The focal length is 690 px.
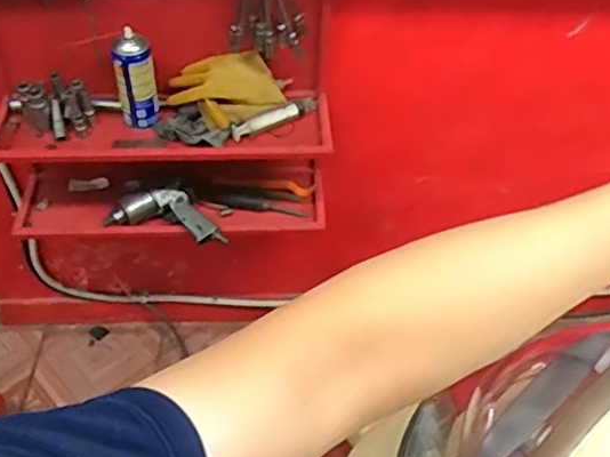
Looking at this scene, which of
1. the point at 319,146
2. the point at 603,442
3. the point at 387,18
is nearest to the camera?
the point at 603,442

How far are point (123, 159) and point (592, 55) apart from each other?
93.4cm

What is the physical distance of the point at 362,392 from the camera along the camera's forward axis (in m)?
0.363

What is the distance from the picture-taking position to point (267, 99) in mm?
1312

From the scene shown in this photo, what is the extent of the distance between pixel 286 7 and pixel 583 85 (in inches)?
26.01

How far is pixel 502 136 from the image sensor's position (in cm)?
155.8

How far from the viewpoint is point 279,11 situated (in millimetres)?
1151

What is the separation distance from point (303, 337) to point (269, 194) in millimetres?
1034

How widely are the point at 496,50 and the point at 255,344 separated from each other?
1.203 m

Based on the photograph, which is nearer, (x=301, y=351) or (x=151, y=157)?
(x=301, y=351)

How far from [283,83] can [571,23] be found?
0.562m

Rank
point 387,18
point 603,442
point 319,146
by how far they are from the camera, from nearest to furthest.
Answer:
1. point 603,442
2. point 319,146
3. point 387,18

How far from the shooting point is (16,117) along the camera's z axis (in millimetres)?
1290

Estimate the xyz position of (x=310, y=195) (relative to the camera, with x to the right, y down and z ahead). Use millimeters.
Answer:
(10, -66, 1399)

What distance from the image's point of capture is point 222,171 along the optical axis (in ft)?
4.539

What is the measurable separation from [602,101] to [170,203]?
2.992 feet

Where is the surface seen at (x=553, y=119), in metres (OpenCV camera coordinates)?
(0.537, -0.236, 1.494)

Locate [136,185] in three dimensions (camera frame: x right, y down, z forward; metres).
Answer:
(-0.351, -0.089, 1.424)

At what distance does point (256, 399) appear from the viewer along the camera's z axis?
0.342 metres

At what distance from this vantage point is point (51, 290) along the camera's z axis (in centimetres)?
192.3

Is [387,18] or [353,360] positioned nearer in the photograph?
[353,360]

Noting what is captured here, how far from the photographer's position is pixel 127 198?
1473mm

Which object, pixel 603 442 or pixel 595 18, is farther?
pixel 595 18
